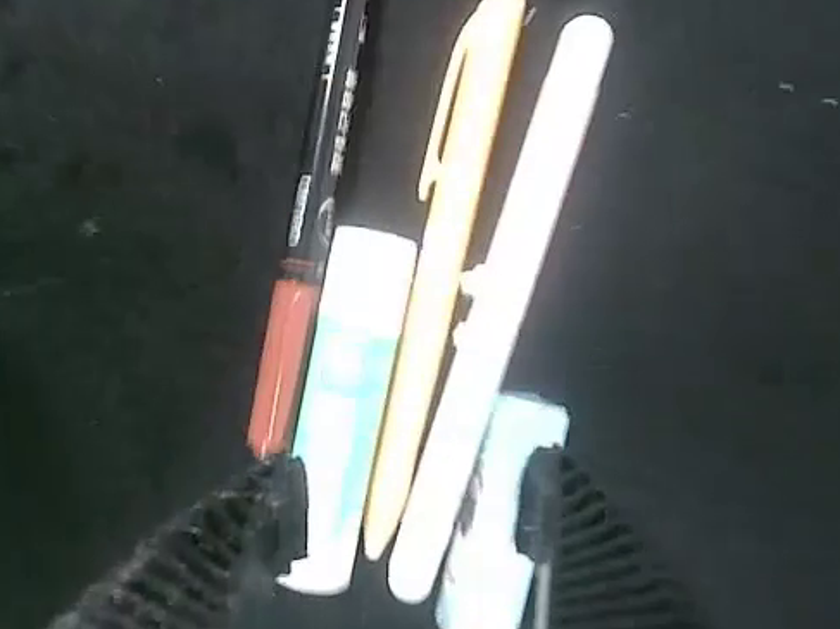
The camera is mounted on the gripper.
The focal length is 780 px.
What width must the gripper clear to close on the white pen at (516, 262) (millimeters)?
Approximately 13 mm.
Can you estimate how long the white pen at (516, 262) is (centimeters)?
Approximately 15.4 cm.
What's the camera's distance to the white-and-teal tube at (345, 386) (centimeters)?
Approximately 18.3 cm.
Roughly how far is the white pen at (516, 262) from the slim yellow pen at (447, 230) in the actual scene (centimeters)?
Approximately 1.9 cm.
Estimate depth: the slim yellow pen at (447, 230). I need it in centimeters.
Approximately 18.9 cm.
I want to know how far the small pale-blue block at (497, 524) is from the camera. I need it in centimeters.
Approximately 19.2 cm.
